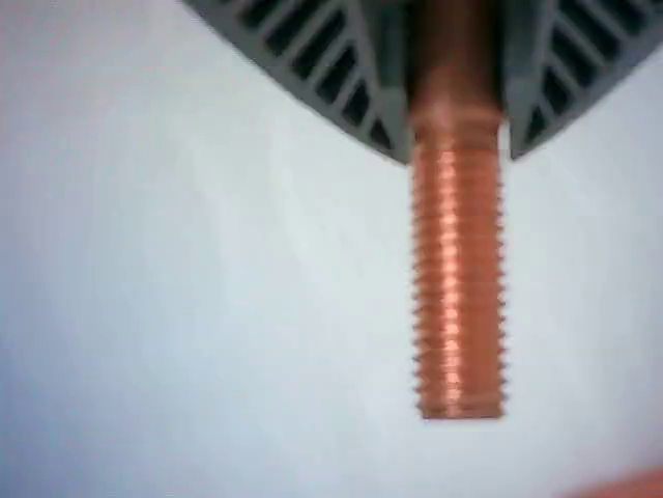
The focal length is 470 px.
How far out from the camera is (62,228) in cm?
26.7

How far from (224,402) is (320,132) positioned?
0.166 meters

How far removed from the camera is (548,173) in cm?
23.3

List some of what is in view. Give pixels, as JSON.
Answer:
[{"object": "copper bolt", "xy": [457, 281]}]

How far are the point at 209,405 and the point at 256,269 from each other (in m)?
0.090

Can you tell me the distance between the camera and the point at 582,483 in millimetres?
264

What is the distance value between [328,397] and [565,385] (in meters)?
0.129

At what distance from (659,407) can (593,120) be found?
6.15 inches

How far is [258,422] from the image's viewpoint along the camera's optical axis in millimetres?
279

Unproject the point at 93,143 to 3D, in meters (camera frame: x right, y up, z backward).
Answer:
(-0.129, 0.057, -0.255)

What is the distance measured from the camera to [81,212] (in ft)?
0.867

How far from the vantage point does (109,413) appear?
0.289m

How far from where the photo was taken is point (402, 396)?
0.871 feet

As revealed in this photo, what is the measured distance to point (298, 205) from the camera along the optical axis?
0.822 feet

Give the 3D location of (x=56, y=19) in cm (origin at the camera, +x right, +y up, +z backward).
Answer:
(-14.3, 12.0, -24.4)
